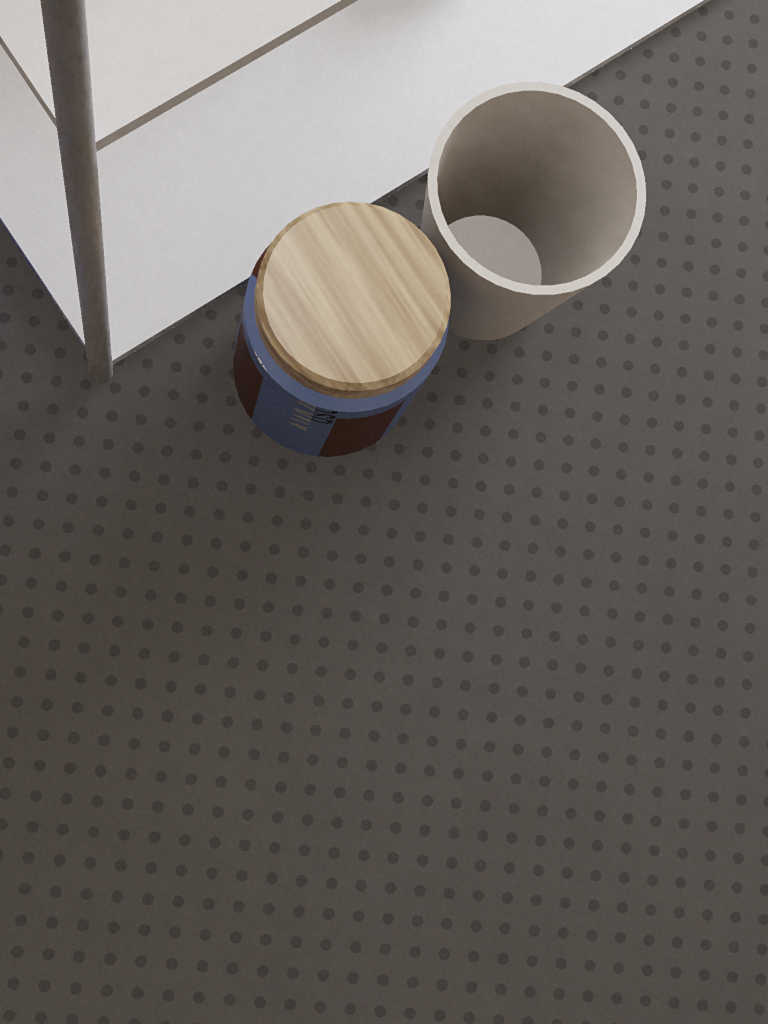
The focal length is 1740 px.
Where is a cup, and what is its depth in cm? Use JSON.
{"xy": [529, 203], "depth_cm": 63.2}
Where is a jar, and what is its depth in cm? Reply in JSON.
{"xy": [340, 328], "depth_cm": 53.6}
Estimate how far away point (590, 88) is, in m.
0.668
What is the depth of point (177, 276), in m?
0.627
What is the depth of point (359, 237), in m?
0.542
